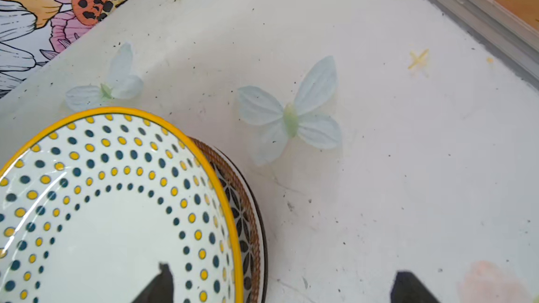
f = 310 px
Centering the tool tip on the yellow-rimmed dotted plate at pixel (x=106, y=202) calls for a sideways translation of 13.5 cm left.
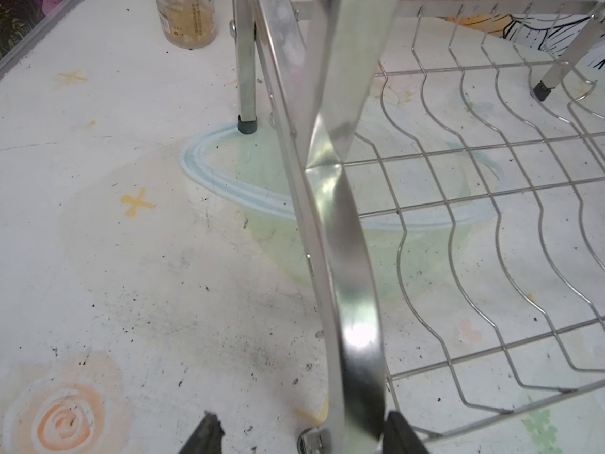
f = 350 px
Centering the tool tip on the dish rack at pixel (x=469, y=186) calls for a sideways translation of 13.7 cm right.
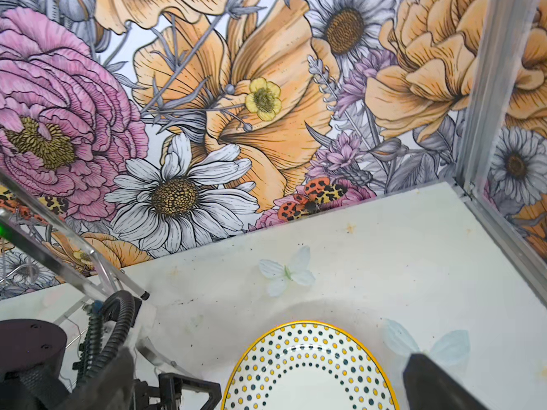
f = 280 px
Centering the tool tip on the yellow-rimmed dotted plate at pixel (x=308, y=390) calls for a sideways translation of 5.1 cm right.
